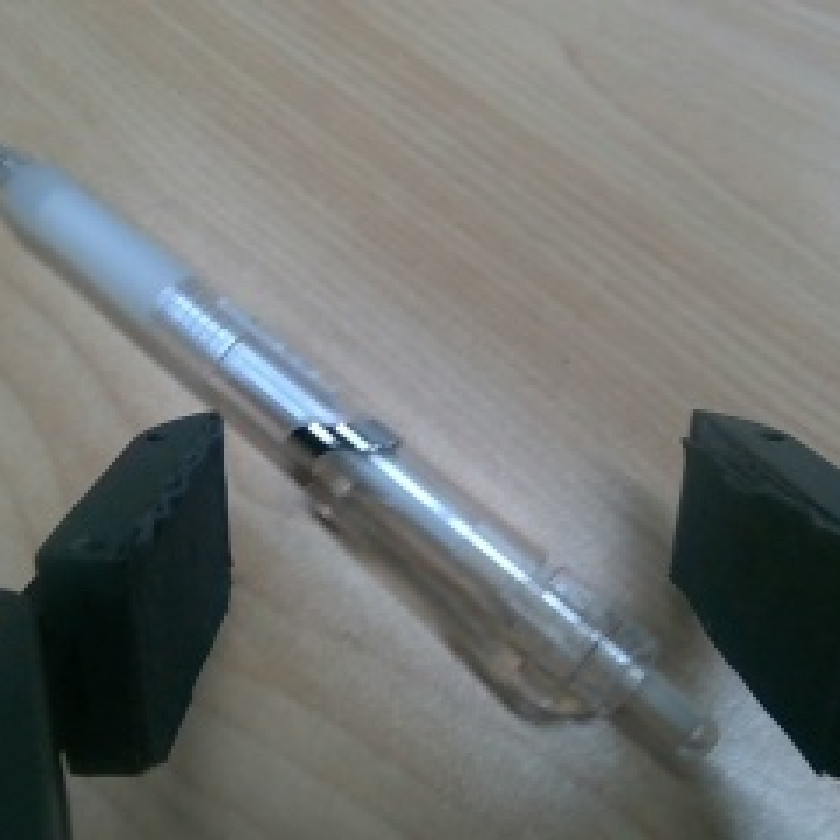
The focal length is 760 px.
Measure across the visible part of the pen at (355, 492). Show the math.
Physical size: about 13.9 cm
Edge pixels: (4, 216), (683, 751)
Apparent size = sqrt((683 - 4)^2 + (751 - 216)^2) = 864 px
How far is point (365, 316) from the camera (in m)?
0.127
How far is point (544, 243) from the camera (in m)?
0.133
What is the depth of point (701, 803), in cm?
9.6
